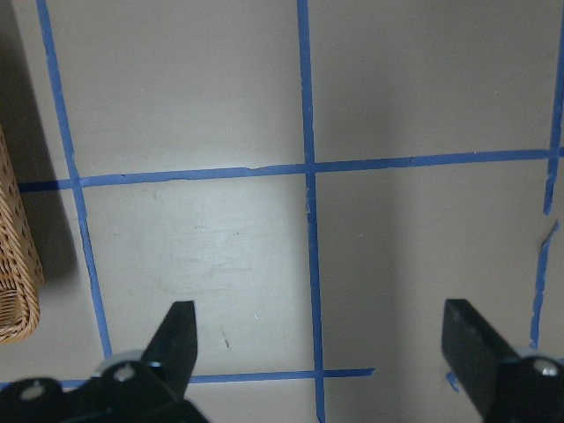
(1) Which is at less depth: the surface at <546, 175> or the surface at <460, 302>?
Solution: The surface at <460, 302>
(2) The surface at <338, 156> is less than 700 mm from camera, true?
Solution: Yes
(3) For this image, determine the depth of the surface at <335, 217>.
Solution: 423 mm
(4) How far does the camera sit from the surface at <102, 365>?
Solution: 477 mm
